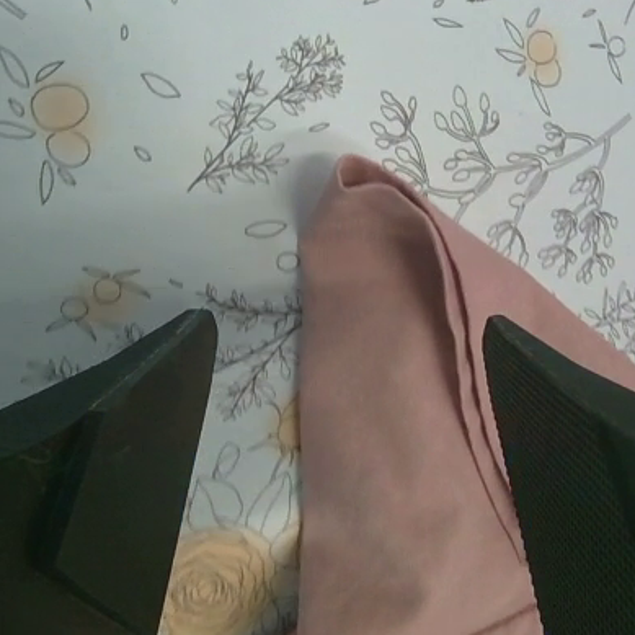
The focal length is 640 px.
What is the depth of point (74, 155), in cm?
15.5
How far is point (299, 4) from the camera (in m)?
0.169
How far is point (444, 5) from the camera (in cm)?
18.3
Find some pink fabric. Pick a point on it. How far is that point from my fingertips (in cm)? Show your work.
Where the fingertips would meet: pixel (343, 326), depth ≈ 14.9 cm
Pink fabric: pixel (412, 541), depth ≈ 18.6 cm
Ahead = object depth - fingertip depth = 18.6 - 14.9 = 3.7 cm
Right of the fingertips ≈ 2.0 cm
Down from the fingertips ≈ 6.7 cm
Straight-line distance = √(ahead² + right² + down²) = √(3.7² + 2.0² + 6.7²) = 7.9 cm
